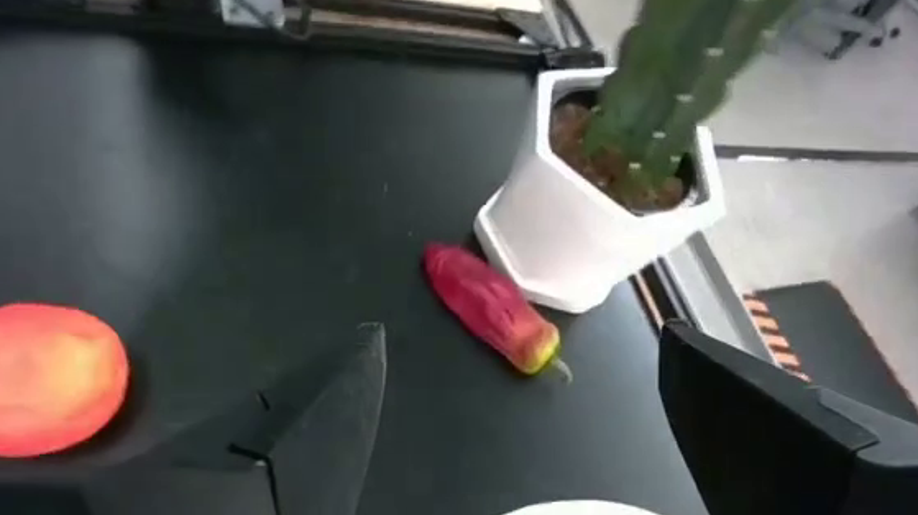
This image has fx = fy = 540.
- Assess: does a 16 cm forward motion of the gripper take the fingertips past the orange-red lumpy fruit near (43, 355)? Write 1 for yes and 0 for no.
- 1
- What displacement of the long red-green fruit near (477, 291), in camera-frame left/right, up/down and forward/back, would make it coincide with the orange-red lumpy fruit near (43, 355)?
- 19.2 cm to the left, 2.1 cm down and 13.8 cm back
